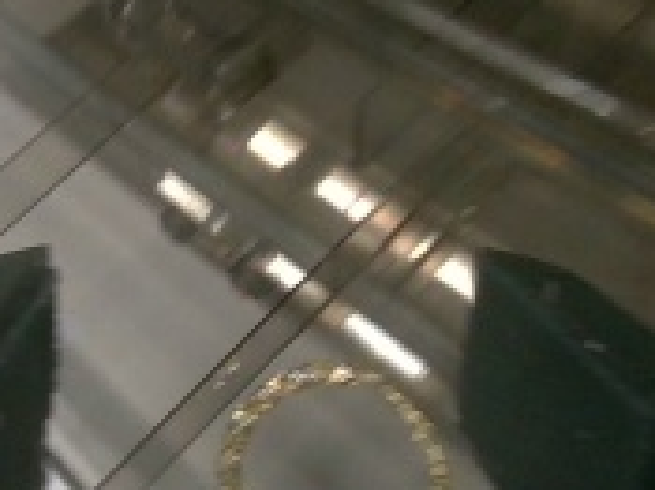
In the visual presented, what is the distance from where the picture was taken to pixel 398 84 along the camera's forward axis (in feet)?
0.410

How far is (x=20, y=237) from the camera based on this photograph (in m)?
0.225

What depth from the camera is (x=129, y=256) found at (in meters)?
0.223

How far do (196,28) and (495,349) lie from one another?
87 mm

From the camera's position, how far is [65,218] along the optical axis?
0.229m

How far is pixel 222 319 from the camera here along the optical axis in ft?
0.693

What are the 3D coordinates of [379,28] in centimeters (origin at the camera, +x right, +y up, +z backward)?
(0.7, 3.1, -12.2)

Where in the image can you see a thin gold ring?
[331,476]

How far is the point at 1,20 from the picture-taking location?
0.672 ft

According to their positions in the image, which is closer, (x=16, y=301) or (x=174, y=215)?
(x=16, y=301)

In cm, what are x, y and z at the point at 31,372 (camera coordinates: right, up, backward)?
(-3.1, -1.3, -8.1)

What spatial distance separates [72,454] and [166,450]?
0.077 ft

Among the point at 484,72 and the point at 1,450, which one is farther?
the point at 484,72

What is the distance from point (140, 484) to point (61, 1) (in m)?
0.114

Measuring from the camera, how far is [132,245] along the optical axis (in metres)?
0.224

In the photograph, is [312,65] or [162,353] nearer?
[312,65]

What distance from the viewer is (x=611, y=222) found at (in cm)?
11.5

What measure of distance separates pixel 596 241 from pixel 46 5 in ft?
0.437
